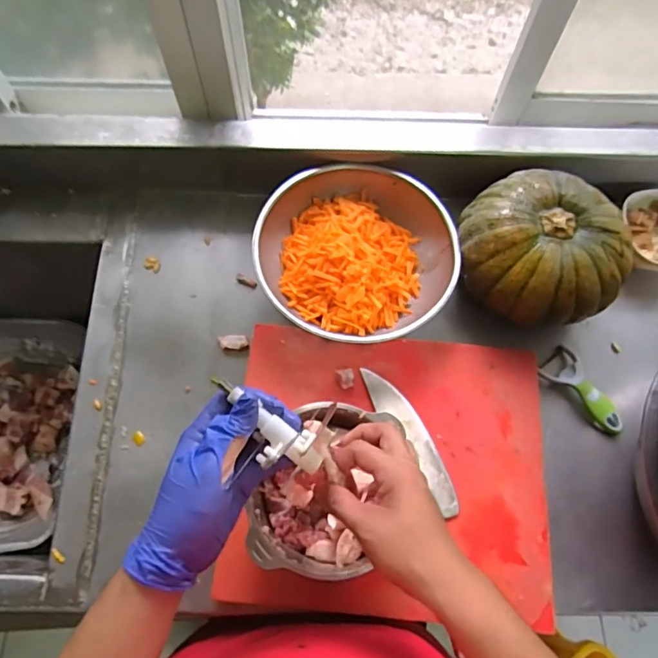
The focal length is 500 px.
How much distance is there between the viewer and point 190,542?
0.368 meters

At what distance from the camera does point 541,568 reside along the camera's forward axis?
22.98 inches

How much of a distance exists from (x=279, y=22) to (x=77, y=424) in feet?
3.048

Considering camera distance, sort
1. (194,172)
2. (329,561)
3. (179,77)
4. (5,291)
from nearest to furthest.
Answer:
(329,561) < (179,77) < (194,172) < (5,291)

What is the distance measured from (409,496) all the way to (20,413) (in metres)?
0.921

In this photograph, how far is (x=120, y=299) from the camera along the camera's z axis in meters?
0.723

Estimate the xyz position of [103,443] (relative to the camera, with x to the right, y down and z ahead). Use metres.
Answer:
(-0.296, 0.150, 0.653)

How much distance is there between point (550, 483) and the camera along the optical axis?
65.0cm

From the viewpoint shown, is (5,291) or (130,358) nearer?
(130,358)

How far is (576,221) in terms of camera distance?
0.634 meters

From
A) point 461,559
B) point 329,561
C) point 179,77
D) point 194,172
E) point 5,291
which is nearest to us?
point 461,559

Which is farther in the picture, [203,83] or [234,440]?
[203,83]

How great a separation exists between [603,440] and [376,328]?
1.108 feet

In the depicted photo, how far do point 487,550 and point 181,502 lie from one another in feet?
1.277

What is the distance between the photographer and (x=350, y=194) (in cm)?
74.8

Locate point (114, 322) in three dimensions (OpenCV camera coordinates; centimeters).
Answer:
(-30.7, -1.0, 71.2)

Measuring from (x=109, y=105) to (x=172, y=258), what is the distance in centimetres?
31.9

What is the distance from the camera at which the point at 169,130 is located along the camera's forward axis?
28.23 inches

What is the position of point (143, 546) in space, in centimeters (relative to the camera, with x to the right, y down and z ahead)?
(-13.7, 16.0, 36.6)

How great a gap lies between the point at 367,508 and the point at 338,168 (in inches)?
19.85

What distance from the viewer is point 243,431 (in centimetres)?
40.0

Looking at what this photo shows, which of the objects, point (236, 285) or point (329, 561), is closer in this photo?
point (329, 561)

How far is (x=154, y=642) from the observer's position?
370mm
